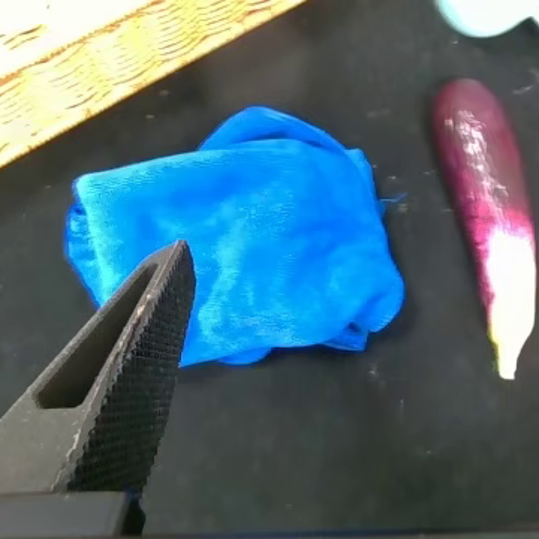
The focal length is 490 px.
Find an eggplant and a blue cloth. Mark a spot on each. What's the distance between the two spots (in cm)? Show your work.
Eggplant: pixel (485, 178), depth ≈ 26.5 cm
Blue cloth: pixel (238, 256), depth ≈ 23.2 cm
Gap across the image ≈ 13.6 cm
Depth gap = 26.5 − 23.2 = 3.3 cm
Total distance = √(gap across the image² + depth gap²) = √(13.6² + 3.3²) = 14.0 cm
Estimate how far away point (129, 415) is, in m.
0.084
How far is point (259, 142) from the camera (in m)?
0.254
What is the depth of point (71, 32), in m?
0.225
